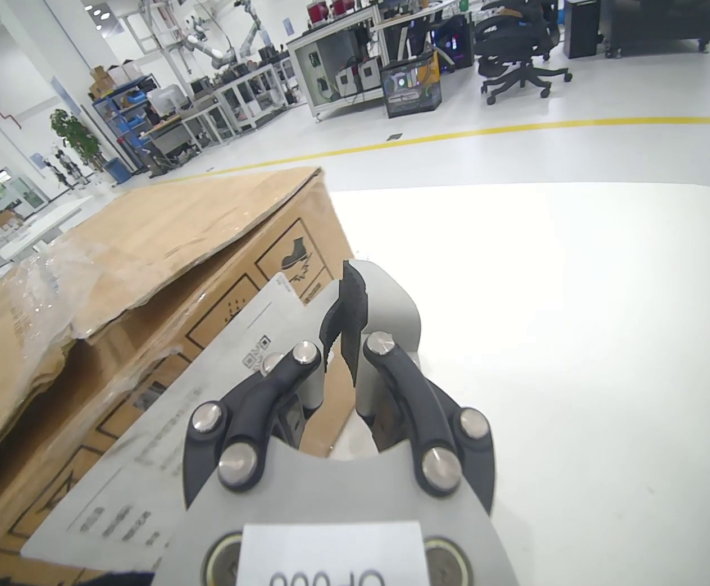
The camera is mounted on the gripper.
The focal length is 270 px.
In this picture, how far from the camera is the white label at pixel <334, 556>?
0.05 m.
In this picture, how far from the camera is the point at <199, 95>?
4.28 m.
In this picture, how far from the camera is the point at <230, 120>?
4.21 m.
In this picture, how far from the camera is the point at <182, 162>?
4.37 m.
